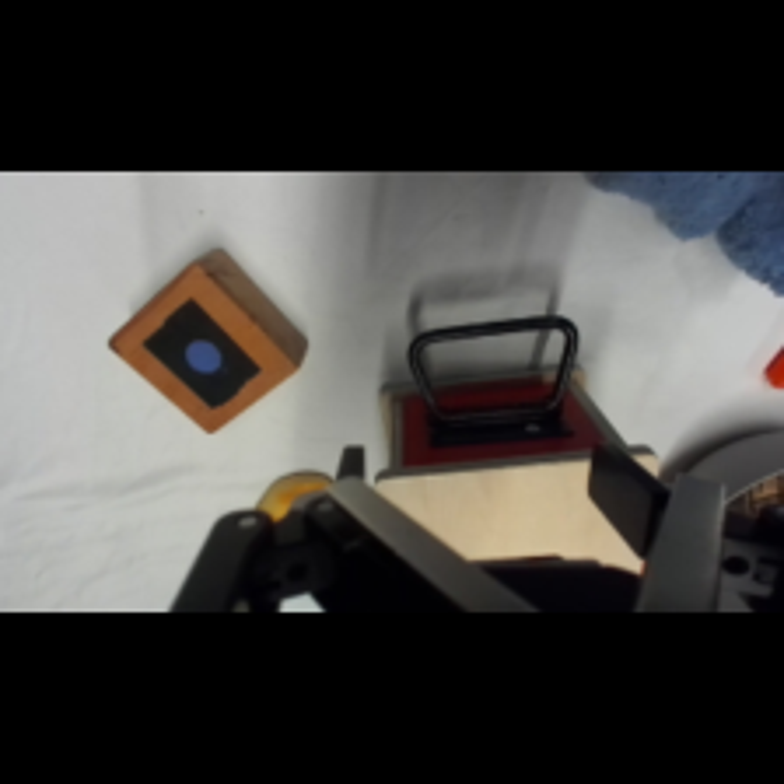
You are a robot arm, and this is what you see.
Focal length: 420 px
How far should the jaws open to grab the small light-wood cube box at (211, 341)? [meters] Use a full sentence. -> The span of the small light-wood cube box at (211, 341) from edge to edge is 0.096 m.
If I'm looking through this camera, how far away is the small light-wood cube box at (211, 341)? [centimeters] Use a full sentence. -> Seen from the camera, the small light-wood cube box at (211, 341) lies at a depth of 27.2 cm.
